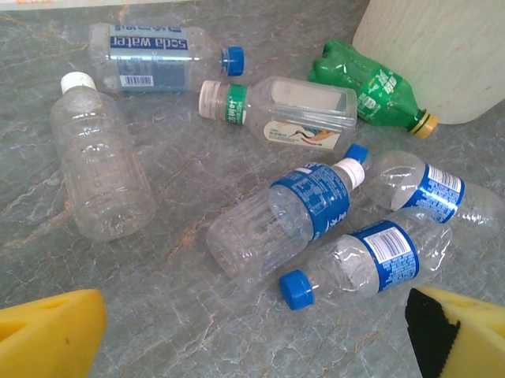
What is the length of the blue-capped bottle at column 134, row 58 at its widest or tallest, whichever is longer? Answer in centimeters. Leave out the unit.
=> 15.9
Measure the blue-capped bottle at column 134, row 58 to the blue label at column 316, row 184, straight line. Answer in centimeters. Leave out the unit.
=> 21.8
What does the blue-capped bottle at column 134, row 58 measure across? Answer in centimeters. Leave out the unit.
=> 6.5
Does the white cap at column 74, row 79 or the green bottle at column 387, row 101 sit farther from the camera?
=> green bottle
